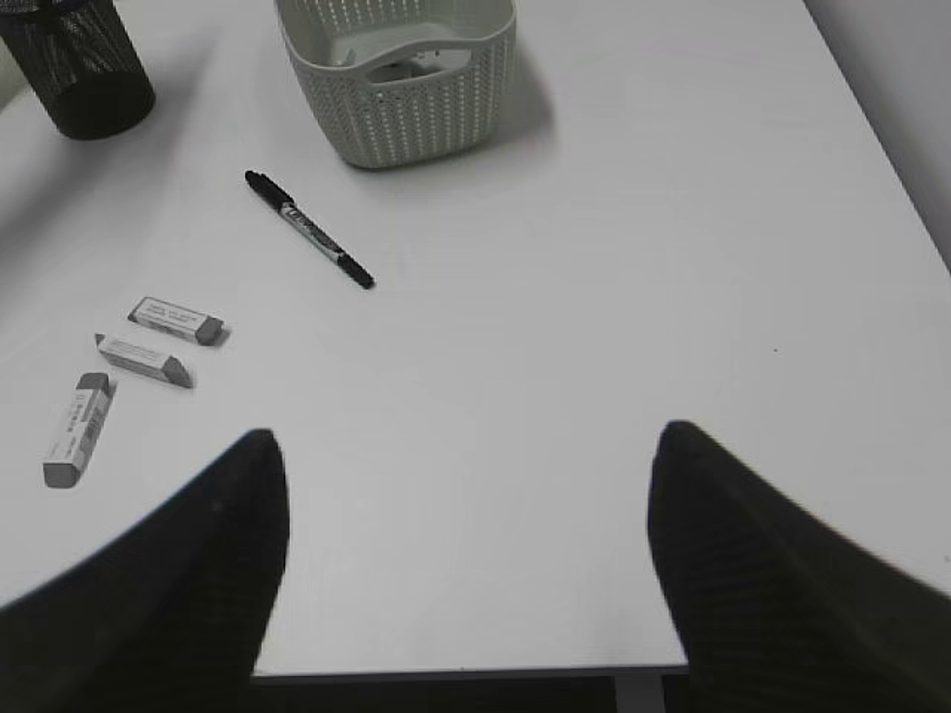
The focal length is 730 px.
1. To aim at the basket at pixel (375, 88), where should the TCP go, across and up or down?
Left: 54 mm, up: 20 mm
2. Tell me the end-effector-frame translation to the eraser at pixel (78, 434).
Left: 203 mm, down: 138 mm, forward: 236 mm
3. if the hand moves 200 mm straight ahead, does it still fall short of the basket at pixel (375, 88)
Yes
